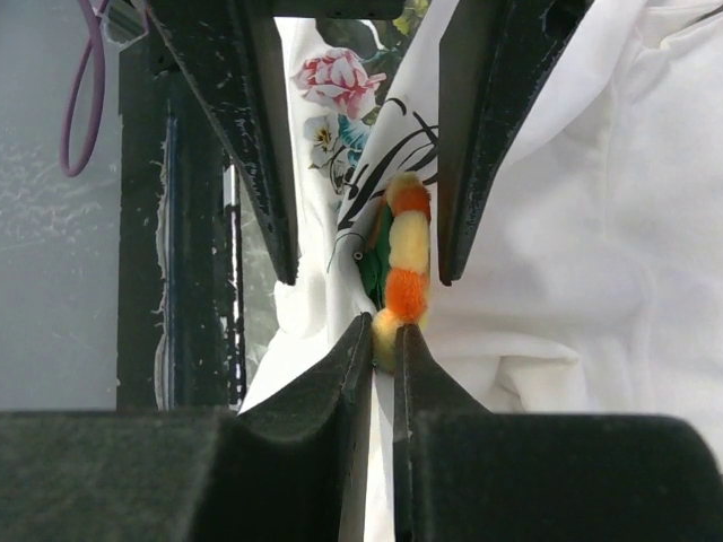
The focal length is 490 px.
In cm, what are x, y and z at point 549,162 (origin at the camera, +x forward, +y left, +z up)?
(24.6, -9.8, 5.6)

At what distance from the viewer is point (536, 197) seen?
246mm

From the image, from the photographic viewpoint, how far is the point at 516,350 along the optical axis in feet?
0.781

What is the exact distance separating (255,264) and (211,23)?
0.825ft

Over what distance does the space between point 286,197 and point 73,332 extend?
369 millimetres

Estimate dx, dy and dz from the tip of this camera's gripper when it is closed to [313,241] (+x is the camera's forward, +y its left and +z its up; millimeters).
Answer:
(136, 34, 35)

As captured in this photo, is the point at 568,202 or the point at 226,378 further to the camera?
the point at 226,378

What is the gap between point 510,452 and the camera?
31mm

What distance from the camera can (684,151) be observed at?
0.215m

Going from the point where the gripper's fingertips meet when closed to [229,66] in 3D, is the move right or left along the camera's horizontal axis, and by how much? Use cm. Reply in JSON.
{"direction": "left", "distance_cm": 3.4}

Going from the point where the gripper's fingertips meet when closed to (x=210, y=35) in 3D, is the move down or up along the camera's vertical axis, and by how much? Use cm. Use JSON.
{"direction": "up", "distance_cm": 6.3}

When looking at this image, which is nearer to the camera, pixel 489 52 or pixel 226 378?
pixel 489 52

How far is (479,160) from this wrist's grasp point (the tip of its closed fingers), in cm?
6.0

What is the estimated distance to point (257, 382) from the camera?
0.310 metres

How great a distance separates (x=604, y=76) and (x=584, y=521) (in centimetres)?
25.5

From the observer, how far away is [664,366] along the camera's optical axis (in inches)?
8.04

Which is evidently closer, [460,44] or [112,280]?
[460,44]

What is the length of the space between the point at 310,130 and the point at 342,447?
25.3 cm

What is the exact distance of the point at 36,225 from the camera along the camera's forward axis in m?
0.475

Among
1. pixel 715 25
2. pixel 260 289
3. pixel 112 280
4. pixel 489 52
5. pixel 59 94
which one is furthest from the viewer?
pixel 59 94

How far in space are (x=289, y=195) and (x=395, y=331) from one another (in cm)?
4.5

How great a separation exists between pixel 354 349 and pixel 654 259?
16.9 centimetres

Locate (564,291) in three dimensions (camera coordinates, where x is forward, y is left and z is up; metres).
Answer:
(0.231, -0.099, -0.010)

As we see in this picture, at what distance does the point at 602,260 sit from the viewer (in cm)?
22.4

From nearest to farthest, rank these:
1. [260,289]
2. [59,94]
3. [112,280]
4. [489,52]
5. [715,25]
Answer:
[489,52] → [715,25] → [260,289] → [112,280] → [59,94]

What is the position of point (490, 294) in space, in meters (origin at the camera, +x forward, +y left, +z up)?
(0.248, -0.067, -0.012)

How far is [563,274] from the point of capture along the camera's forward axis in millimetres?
232
